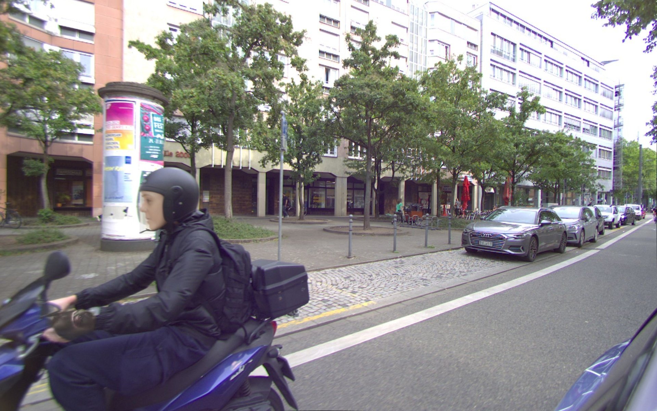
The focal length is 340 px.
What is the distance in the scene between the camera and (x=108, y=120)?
8.58m

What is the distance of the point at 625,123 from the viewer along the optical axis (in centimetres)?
5665

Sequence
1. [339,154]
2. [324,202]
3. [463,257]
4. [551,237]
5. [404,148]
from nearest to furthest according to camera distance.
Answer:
1. [463,257]
2. [551,237]
3. [404,148]
4. [339,154]
5. [324,202]

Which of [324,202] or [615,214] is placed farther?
[324,202]

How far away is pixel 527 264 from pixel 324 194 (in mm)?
22339

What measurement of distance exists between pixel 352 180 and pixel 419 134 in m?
12.8

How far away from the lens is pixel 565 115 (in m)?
47.5

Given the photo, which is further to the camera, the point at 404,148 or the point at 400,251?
the point at 404,148

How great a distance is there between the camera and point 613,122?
184ft

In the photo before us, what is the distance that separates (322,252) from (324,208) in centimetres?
2120

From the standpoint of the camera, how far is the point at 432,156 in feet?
73.4

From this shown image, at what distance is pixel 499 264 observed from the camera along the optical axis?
8.53 meters

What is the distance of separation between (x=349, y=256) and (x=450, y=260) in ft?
8.59

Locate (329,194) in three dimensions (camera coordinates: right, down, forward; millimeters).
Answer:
(536, -727, 36491)

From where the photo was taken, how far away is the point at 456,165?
19.1 m

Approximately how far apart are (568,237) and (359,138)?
942 centimetres

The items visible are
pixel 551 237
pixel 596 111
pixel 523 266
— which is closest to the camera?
pixel 523 266

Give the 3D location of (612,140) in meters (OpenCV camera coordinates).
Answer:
(47.59, -9.74, 56.05)

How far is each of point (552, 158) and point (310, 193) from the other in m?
18.1

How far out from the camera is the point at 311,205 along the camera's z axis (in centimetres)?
3150

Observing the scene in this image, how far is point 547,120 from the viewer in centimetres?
4484

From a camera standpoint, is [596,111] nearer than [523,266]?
No

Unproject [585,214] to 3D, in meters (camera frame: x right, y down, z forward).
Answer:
(10.37, 0.50, 13.46)
